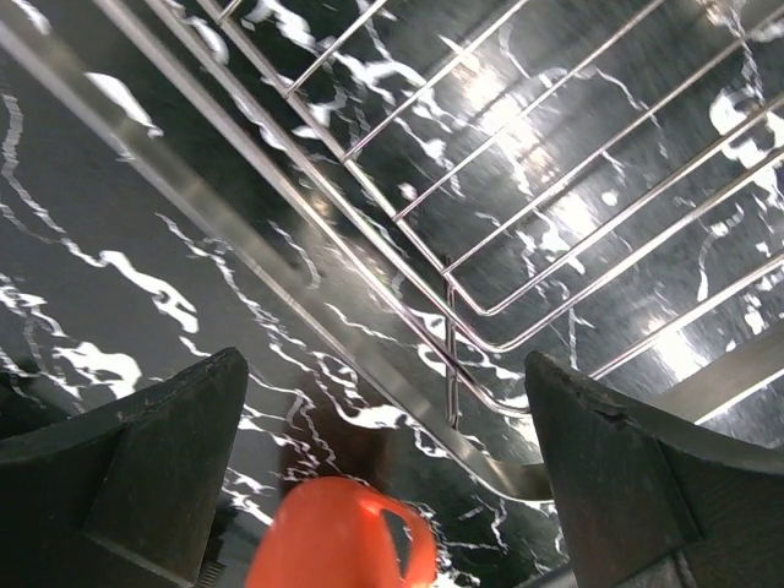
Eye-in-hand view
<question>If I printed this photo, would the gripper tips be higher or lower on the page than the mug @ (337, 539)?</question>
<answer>higher</answer>
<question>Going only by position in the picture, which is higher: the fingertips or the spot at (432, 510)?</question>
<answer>the fingertips</answer>
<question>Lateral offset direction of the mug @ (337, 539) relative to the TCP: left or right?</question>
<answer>left</answer>
